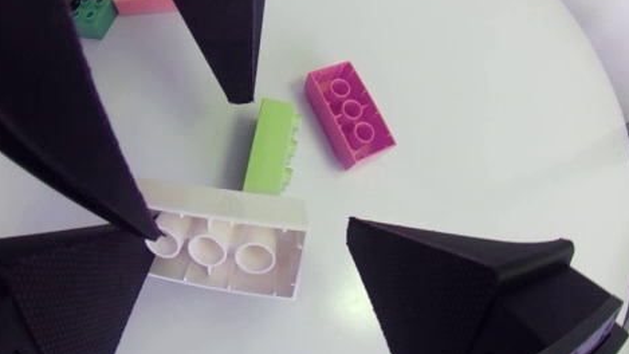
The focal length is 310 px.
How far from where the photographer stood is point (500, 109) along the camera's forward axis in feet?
0.79

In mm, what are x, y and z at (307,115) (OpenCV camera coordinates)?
(-4, -40, 198)

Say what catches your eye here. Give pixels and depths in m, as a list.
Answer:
- white long brick (231,247): 0.093 m

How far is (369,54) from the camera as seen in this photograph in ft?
0.73

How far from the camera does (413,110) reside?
0.22 meters

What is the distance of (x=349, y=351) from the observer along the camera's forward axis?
16.8 centimetres

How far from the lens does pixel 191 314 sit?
0.15m

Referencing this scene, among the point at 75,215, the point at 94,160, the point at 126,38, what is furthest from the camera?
the point at 126,38

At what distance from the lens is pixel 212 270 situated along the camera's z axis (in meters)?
0.10

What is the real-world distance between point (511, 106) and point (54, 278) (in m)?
0.33

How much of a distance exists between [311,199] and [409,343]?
4.72 inches

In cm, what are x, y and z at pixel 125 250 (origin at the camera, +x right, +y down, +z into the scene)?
(-5.4, 2.3, 7.5)

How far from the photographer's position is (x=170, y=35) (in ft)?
0.63

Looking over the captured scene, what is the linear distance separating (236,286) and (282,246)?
2.1 cm

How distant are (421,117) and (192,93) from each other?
16.6 centimetres

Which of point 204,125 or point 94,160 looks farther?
point 204,125

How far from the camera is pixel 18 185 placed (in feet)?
0.46

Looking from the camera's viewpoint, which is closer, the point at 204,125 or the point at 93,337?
the point at 93,337
